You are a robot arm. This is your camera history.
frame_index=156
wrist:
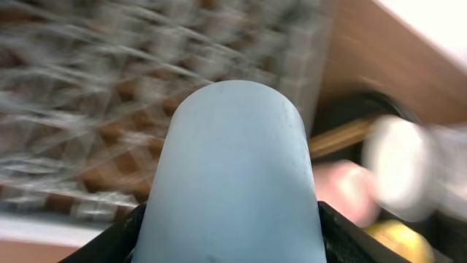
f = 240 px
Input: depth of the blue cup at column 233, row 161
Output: Approximately 7.8 centimeters
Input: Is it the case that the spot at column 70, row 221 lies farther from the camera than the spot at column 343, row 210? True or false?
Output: False
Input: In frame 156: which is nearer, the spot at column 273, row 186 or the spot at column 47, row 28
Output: The spot at column 273, row 186
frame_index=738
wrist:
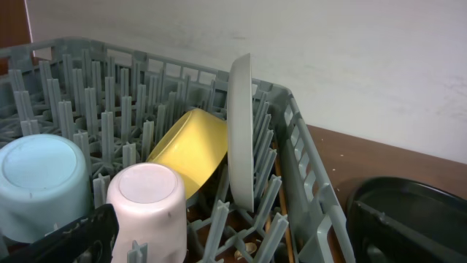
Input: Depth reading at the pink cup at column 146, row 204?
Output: Approximately 17.0 centimeters
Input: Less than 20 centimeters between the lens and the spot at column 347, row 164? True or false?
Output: False
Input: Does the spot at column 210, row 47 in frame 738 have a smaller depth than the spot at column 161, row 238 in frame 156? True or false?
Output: False
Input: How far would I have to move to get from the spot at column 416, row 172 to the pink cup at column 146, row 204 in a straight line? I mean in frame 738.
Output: Approximately 61.4 centimeters
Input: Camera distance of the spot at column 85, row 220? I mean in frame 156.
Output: Approximately 24.5 centimeters
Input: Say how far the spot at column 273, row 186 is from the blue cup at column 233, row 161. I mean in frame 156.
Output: Approximately 1.5 centimeters
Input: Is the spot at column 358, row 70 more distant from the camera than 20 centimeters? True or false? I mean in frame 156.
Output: True
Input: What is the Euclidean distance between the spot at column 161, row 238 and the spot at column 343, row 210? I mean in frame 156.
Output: Approximately 30.4 centimeters
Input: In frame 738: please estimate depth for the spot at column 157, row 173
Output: Approximately 19.6 centimeters
